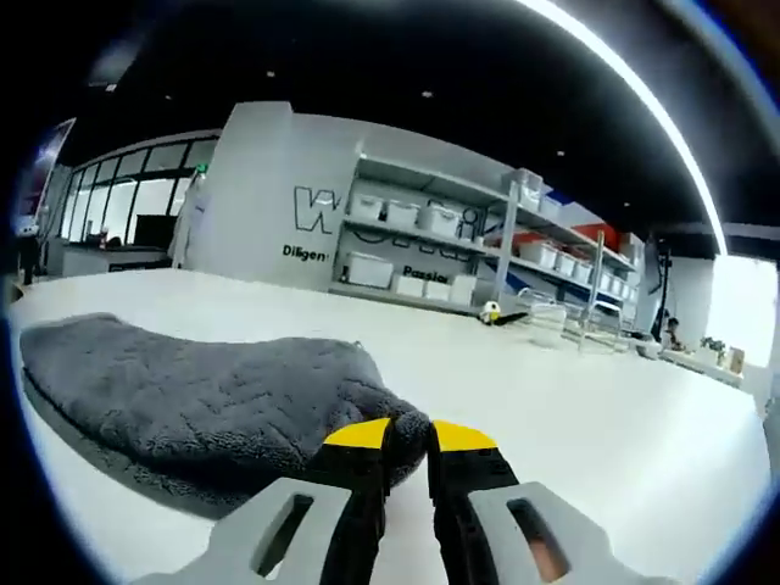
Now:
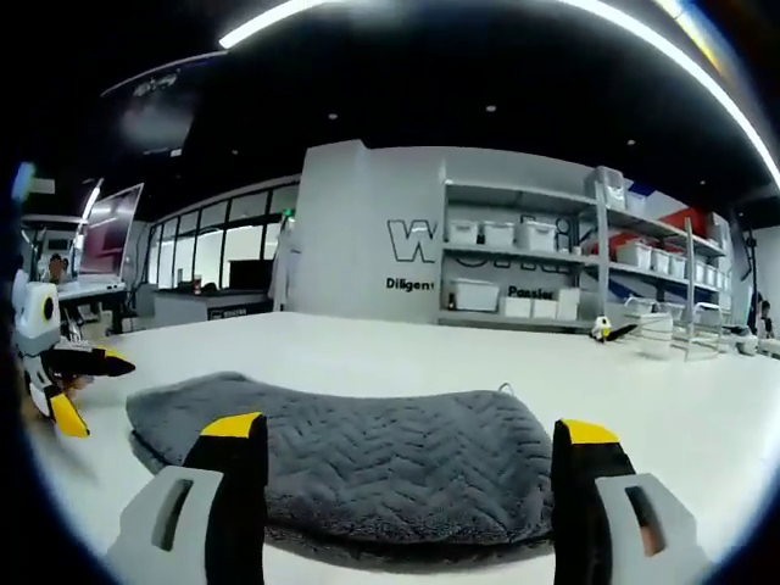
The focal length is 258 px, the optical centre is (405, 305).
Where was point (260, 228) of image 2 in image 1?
[172, 182]
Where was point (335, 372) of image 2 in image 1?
[205, 325]
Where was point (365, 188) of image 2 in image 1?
[280, 151]
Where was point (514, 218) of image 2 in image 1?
[422, 201]
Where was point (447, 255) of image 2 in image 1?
[347, 228]
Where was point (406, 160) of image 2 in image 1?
[328, 129]
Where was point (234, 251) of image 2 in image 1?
[144, 205]
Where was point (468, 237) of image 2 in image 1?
[370, 212]
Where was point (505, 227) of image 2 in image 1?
[409, 208]
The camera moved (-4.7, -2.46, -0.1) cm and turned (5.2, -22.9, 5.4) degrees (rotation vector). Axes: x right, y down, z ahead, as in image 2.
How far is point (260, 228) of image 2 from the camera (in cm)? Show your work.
In image 1: (172, 182)
Lens distortion: too large to triangulate
Depth by eye ~ 356.4 cm
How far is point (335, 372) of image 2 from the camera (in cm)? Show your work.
In image 1: (205, 325)
Lens distortion: too large to triangulate
Depth by eye ~ 41.0 cm
